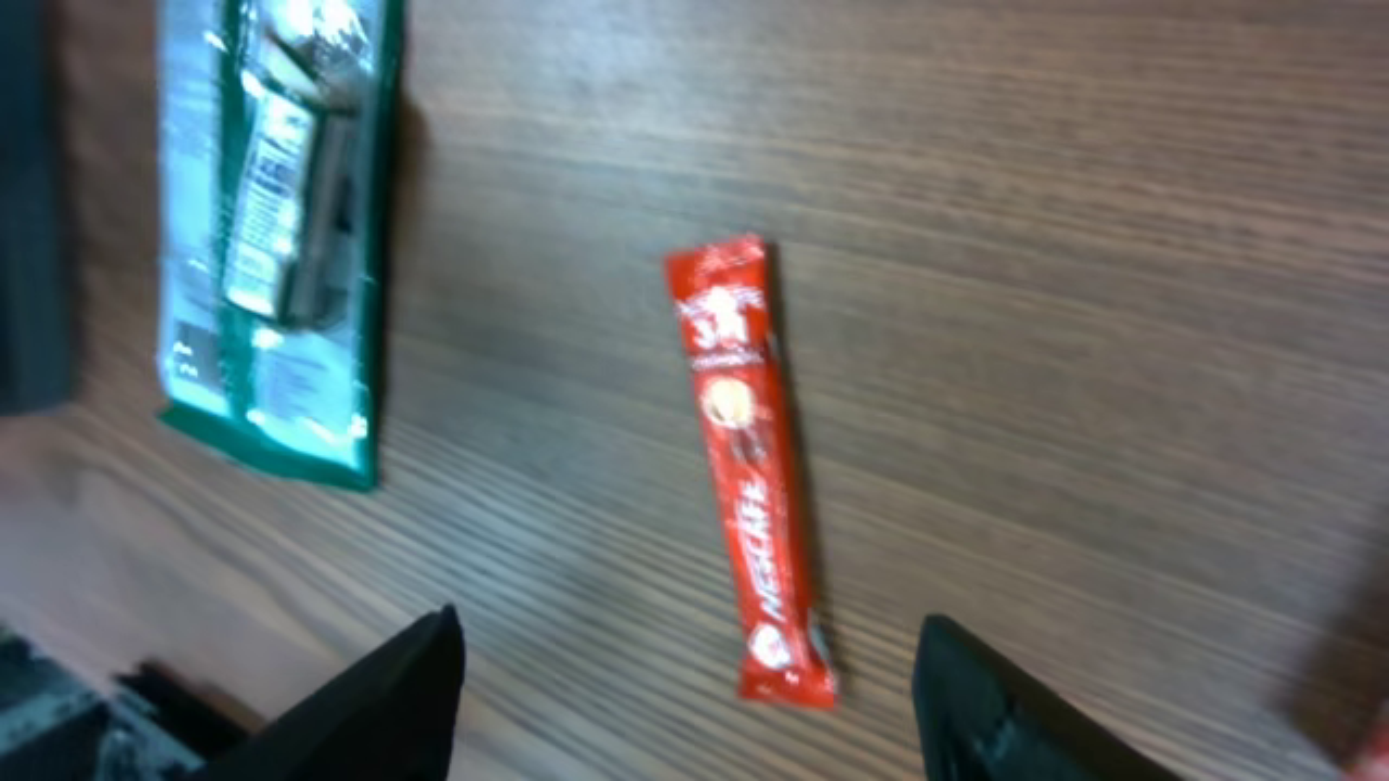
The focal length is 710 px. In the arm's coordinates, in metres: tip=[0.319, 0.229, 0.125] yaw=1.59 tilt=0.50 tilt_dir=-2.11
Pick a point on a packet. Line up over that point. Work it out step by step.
Packet: pixel (721, 293)
Going straight down, the gripper lands at: (874, 434)
Error right in the picture ≈ -0.047 m
Error up in the picture ≈ 0.042 m
Picture right, in the arm's axes = (cos(yaw), sin(yaw)) = (cos(1.59), sin(1.59)) = (-0.019, 1.000)
Picture up, in the arm's axes = (-sin(yaw), cos(yaw)) = (-1.000, -0.019)
Move = error right × picture right + error up × picture up = -0.047 × (-0.019, 1.000) + 0.042 × (-1.000, -0.019) = (-0.041, -0.048) m
New position = tip + move = (0.319, 0.229) + (-0.041, -0.048) = (0.278, 0.181) m
Distance to move = √((-0.041)² + (-0.048)²) = 0.063 m
Lined up before moving (within 0.02 m)? 0.063 ≥ 0.02, so no
